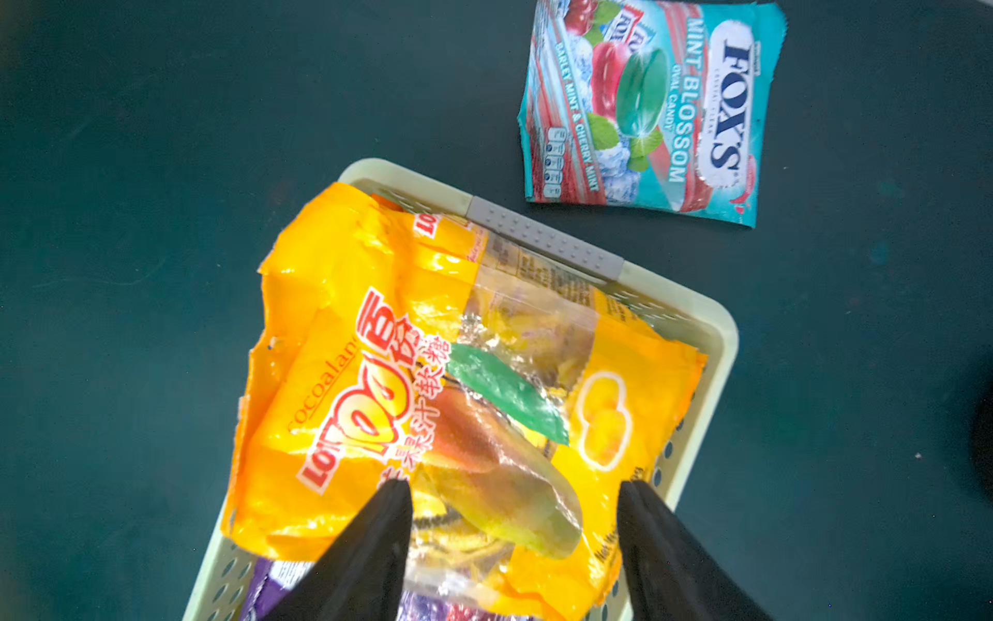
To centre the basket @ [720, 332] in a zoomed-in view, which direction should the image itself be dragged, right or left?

left

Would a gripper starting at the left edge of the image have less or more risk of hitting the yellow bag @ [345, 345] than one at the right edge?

more

